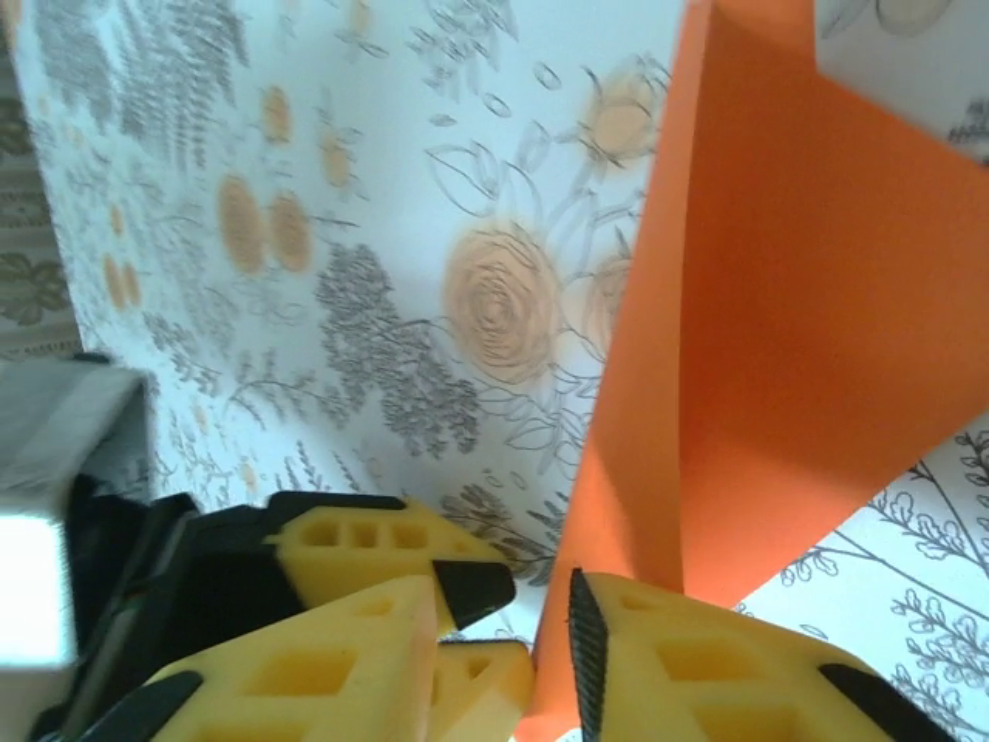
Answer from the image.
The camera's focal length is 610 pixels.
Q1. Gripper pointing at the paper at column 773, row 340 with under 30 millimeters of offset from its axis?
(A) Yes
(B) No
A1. B

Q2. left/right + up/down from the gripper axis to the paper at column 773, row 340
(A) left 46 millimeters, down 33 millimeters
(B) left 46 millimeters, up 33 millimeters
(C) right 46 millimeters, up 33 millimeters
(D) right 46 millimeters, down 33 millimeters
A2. C

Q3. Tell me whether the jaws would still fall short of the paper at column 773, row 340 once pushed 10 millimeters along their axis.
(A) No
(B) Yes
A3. B

